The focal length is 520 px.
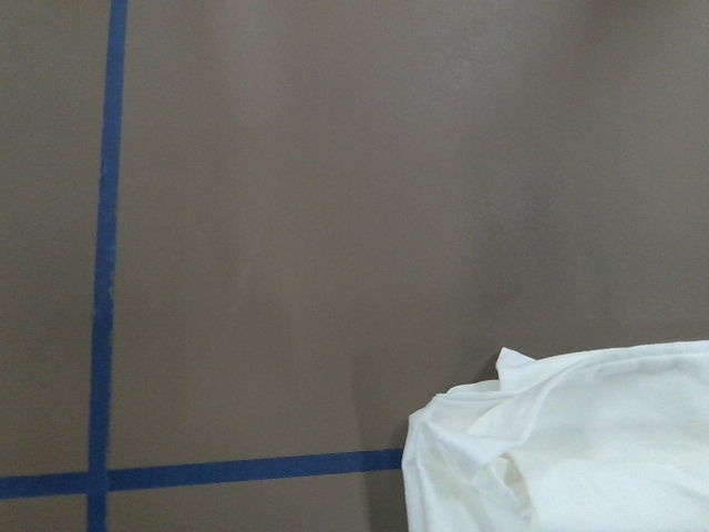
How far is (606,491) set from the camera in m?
0.252

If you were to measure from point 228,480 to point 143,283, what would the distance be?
10.8 cm

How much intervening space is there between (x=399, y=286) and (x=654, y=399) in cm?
14.4

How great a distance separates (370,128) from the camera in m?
0.302

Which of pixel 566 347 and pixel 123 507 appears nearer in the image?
pixel 123 507

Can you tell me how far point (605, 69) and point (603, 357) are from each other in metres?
0.191

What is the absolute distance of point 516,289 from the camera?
0.290 meters

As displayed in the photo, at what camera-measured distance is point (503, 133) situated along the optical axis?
312 millimetres

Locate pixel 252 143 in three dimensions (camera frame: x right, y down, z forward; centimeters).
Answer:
(-5.8, -7.1, 29.1)

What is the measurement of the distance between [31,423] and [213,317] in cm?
9.8

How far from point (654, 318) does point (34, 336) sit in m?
0.334

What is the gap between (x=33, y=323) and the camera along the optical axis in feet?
0.841

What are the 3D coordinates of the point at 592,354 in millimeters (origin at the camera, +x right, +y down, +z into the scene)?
(123, 44, 267)

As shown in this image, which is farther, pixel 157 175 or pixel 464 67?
pixel 464 67

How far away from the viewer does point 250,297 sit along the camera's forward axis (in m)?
0.272

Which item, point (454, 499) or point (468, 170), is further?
point (468, 170)

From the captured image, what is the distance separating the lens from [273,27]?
310mm

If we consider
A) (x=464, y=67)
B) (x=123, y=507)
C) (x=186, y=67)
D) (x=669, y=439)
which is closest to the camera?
(x=123, y=507)

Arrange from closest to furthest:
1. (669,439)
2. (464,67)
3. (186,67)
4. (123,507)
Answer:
(123,507) → (669,439) → (186,67) → (464,67)

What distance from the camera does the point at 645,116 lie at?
32.7 centimetres

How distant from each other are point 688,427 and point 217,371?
24.7 cm

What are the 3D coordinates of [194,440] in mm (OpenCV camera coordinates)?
(-79, 84, 253)

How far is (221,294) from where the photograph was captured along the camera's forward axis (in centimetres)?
27.1
